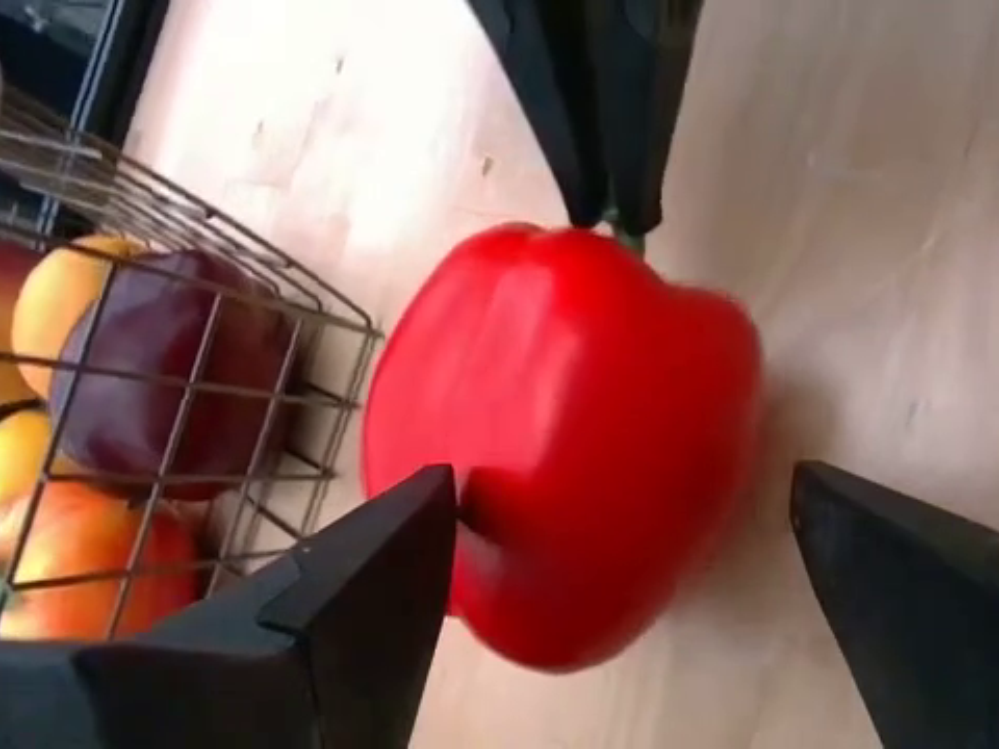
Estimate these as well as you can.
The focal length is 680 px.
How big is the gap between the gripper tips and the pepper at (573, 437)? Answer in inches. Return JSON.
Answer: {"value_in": 0.5}
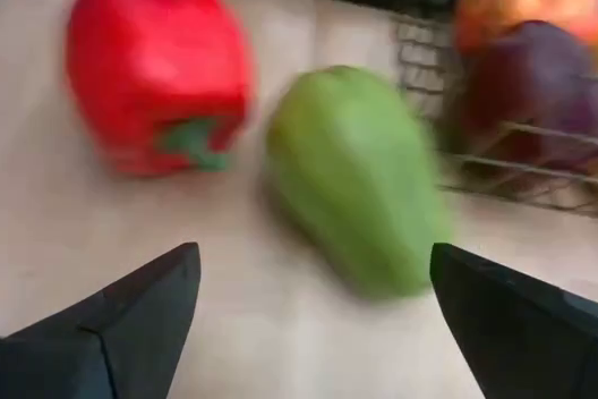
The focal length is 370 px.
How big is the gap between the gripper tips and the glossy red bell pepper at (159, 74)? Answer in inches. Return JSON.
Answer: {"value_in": 3.2}
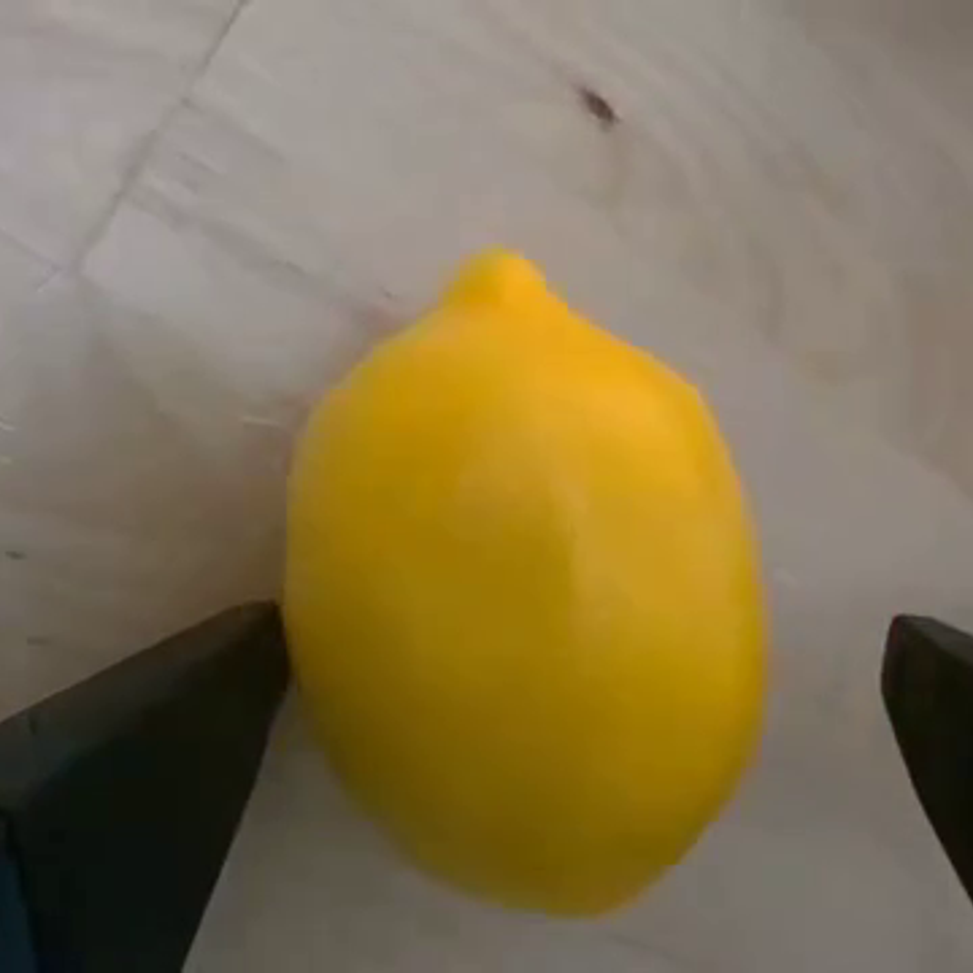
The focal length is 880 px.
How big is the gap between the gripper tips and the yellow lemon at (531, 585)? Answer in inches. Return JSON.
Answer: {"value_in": 1.1}
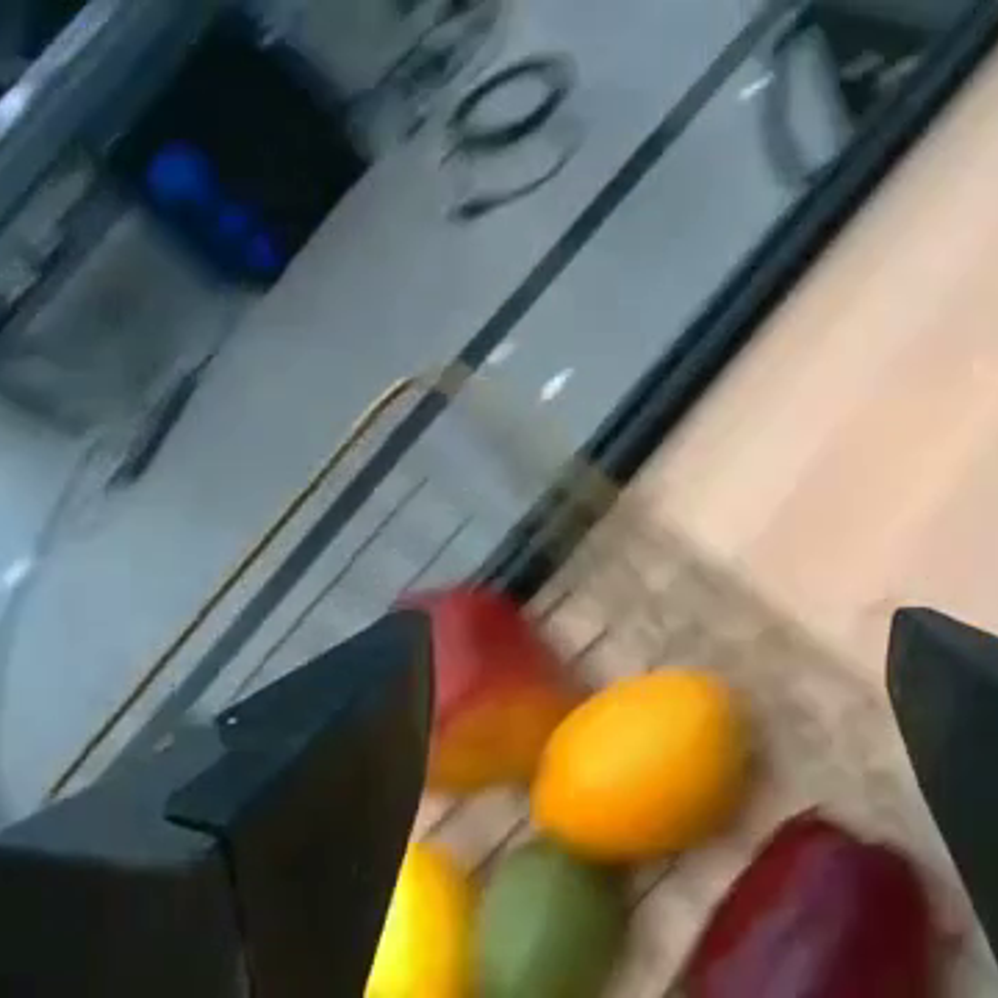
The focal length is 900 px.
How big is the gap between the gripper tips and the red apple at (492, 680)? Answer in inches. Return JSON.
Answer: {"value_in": 8.0}
